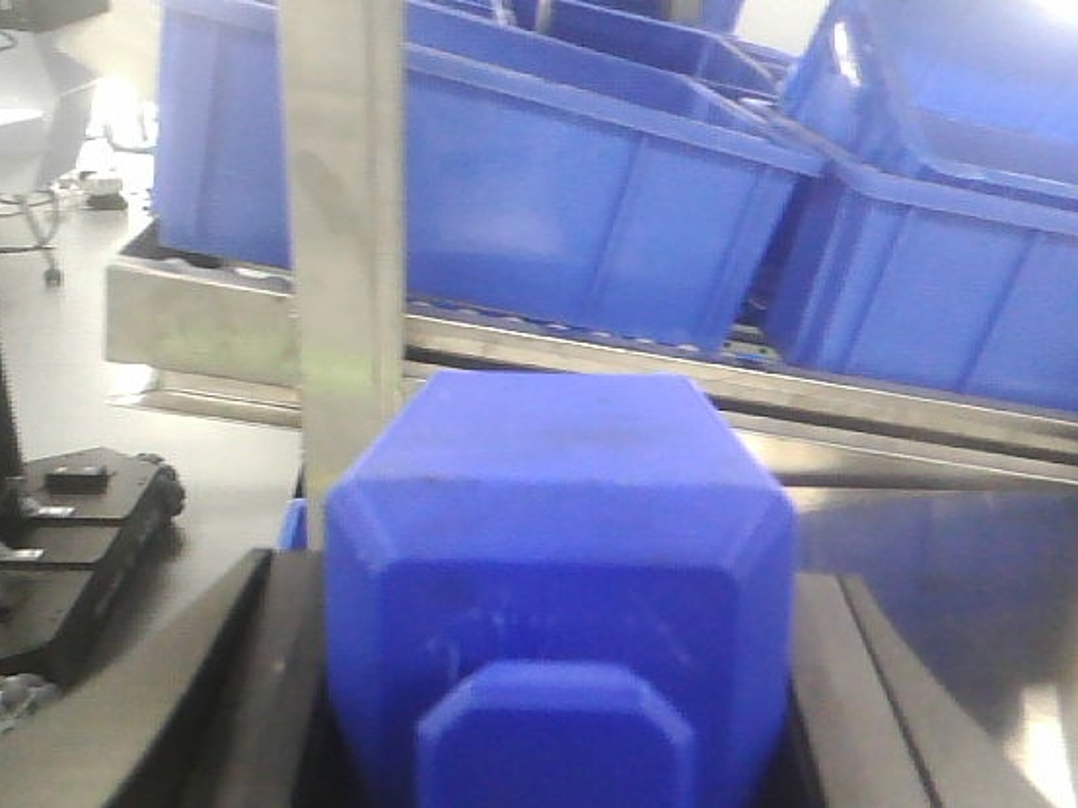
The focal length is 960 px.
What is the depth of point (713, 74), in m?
1.014
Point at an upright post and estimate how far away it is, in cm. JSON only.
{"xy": [347, 234], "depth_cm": 56.2}
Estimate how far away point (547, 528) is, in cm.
8.0
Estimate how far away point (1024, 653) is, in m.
0.533
